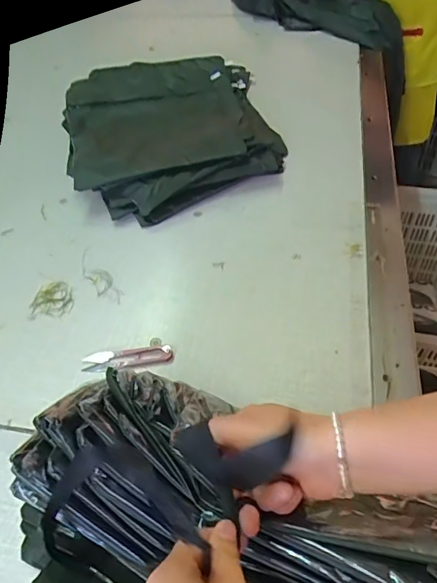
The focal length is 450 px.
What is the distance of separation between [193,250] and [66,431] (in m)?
0.34

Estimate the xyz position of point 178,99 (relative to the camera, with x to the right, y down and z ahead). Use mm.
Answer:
(-73, -348, 818)

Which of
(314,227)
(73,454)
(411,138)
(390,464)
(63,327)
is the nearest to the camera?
(390,464)

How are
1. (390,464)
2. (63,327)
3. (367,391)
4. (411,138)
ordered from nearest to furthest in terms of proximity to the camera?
(390,464)
(367,391)
(63,327)
(411,138)

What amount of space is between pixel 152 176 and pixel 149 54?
0.59 metres

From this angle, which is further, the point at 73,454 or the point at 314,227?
the point at 314,227

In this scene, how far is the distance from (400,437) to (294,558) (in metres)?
0.12

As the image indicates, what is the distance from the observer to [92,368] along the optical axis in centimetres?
51.9

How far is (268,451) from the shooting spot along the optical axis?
0.947 ft

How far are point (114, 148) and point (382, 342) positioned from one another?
49.7 centimetres

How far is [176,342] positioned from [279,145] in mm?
400

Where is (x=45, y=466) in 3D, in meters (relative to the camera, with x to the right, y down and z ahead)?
(-0.134, 0.135, 0.347)

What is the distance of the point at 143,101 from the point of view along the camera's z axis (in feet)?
2.69

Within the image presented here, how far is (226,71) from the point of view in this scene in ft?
2.78

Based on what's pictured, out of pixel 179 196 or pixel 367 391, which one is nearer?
pixel 367 391

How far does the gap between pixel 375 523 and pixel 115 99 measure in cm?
78.5

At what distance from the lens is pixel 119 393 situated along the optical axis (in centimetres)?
38.3

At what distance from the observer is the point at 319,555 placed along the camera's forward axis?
30.2 centimetres

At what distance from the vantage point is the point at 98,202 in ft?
2.23

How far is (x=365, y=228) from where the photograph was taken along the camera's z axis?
0.64m

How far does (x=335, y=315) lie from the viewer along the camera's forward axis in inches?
21.90

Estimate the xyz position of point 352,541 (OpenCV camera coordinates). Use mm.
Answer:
(89, 166, 299)

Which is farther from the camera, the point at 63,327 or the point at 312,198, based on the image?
the point at 312,198
